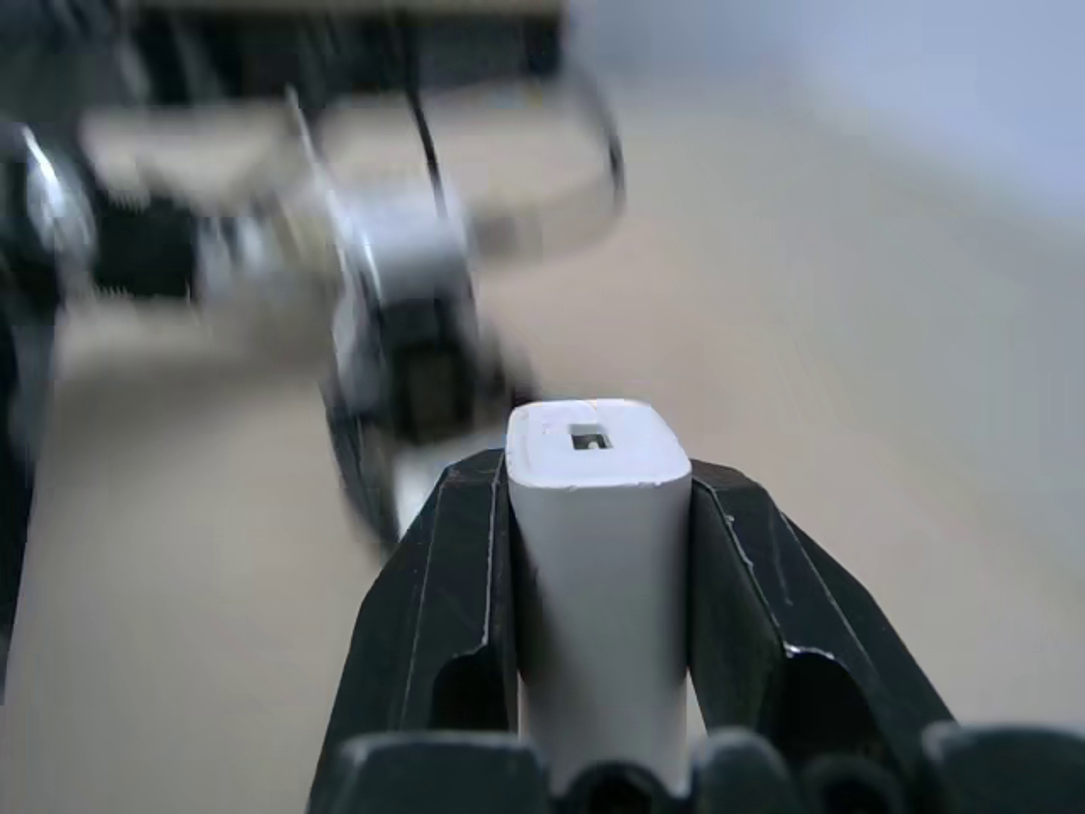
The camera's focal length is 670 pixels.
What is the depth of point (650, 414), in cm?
9.3
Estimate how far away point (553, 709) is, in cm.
8.1
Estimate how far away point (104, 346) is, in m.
0.357
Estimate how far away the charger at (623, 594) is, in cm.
8.1
